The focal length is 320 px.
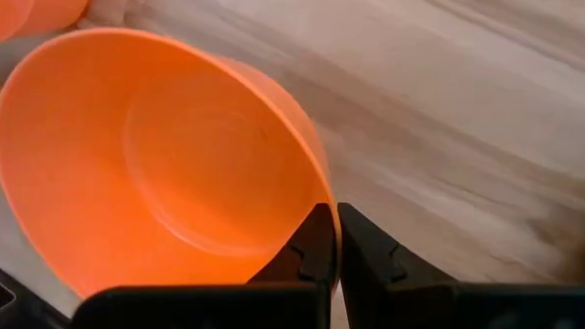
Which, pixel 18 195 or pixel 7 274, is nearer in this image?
pixel 18 195

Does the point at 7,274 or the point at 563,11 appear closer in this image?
the point at 563,11

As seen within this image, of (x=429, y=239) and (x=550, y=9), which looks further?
(x=429, y=239)

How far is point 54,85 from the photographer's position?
4.50 inches

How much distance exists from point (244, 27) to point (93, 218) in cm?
13.4

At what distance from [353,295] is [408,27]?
145 millimetres

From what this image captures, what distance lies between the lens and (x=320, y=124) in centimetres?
19.9

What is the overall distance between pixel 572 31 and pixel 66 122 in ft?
0.74

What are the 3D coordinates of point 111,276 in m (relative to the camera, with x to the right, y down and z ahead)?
(-0.079, 0.049, 0.143)

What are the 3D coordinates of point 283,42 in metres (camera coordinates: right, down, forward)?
(-0.005, -0.074, 0.193)

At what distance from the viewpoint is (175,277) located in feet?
0.49

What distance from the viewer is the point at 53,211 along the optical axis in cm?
13.5

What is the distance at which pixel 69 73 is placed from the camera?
113 millimetres

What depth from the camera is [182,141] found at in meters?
0.15

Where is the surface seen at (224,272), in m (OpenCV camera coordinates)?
(-0.031, 0.050, 0.151)

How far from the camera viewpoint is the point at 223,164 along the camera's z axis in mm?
148

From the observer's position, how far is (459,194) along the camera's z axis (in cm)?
18.3

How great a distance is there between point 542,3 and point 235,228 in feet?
0.59

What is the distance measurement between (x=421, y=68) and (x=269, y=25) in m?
0.09

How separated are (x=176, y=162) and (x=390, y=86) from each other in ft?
0.39

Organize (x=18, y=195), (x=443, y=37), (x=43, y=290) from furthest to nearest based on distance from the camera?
1. (x=43, y=290)
2. (x=443, y=37)
3. (x=18, y=195)

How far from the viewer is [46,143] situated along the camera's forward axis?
0.420ft

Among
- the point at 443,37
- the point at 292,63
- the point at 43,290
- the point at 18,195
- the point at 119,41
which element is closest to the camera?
the point at 119,41
